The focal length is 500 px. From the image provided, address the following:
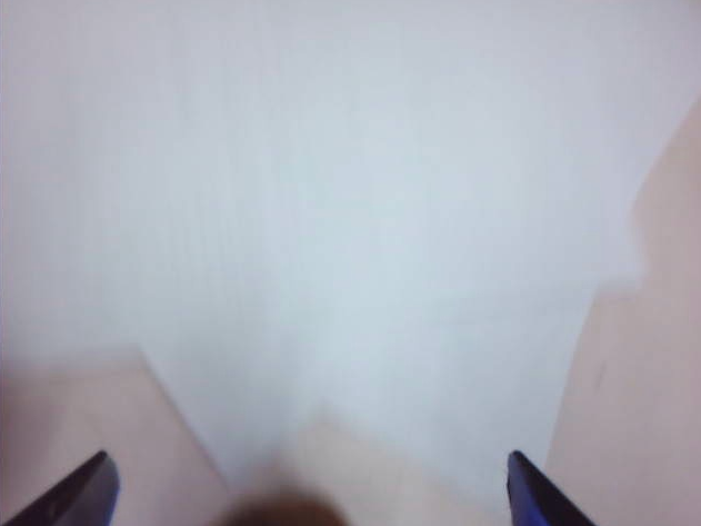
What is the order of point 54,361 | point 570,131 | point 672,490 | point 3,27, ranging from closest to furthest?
point 54,361
point 3,27
point 672,490
point 570,131

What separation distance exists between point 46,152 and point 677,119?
0.319 metres

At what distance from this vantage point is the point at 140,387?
177 millimetres

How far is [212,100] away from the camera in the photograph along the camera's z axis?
0.210 meters

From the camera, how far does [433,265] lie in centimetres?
22.0

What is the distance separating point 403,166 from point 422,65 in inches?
2.22

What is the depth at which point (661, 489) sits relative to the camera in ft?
0.734

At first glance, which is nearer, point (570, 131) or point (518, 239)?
point (518, 239)

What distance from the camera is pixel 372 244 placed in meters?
0.214

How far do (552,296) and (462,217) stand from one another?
2.19 inches

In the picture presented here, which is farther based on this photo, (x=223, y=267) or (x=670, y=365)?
(x=670, y=365)

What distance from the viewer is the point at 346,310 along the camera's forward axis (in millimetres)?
204

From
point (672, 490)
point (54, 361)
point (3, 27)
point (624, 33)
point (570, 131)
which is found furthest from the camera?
point (624, 33)

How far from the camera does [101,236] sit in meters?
0.185

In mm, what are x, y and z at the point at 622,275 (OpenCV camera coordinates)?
(134, 6, 248)

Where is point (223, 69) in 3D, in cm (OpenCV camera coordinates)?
(-5.4, -8.2, 21.5)

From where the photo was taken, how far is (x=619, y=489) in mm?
218

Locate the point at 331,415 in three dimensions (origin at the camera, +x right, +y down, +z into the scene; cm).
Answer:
(-0.7, 5.8, 19.2)

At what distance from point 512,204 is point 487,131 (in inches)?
1.51

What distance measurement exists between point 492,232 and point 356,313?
0.254ft

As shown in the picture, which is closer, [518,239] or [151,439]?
[151,439]

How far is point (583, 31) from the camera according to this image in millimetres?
285

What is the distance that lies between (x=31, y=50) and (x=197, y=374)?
13.8 centimetres
